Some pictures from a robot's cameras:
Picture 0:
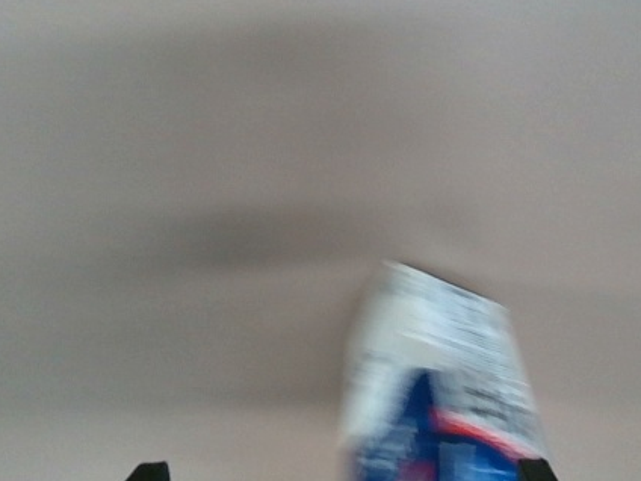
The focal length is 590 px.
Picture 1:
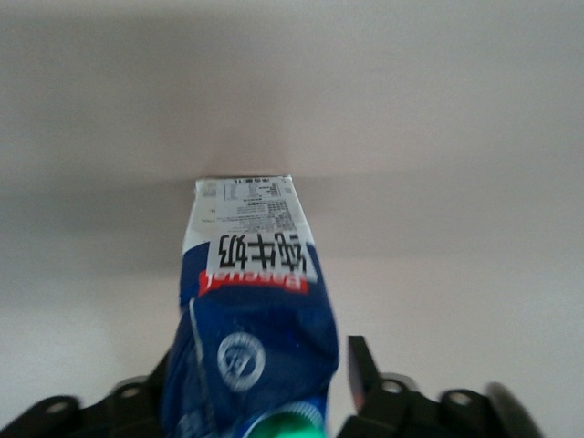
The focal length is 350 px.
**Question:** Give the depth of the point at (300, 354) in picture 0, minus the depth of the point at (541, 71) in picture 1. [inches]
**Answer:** 6.6

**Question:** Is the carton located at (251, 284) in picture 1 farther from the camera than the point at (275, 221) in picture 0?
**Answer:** No

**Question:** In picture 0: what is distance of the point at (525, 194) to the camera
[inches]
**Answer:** 13.9

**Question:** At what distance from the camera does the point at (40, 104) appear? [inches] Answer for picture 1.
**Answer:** 8.9

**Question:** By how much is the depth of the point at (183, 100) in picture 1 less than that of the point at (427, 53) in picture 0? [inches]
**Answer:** 3.8

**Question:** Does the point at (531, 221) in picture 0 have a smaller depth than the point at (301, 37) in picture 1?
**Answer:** No

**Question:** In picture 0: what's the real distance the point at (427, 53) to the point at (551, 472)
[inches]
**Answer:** 10.1

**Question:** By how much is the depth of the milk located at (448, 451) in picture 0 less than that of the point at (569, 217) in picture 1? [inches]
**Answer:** 3.2

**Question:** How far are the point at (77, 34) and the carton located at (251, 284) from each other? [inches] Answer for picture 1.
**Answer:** 7.5

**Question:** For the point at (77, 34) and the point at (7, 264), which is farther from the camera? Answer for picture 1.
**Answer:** point at (7, 264)

